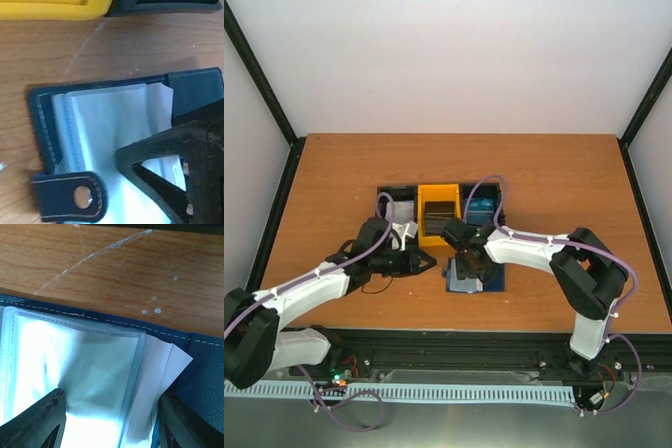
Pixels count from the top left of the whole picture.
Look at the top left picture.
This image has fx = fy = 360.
Comparing how far the snap located at [83, 197] and the card holder located at [106, 138] are from the camera, the nearer is the snap.
As far as I can tell, the spot at pixel [54, 217] is 16.4 centimeters from the camera.
The segment joining the card holder located at [106, 138] and the snap located at [83, 197] has a length of 5.6 centimeters.
Between the spot at pixel [187, 130] and the spot at pixel [144, 180], the more distant from the lens is the spot at pixel [144, 180].
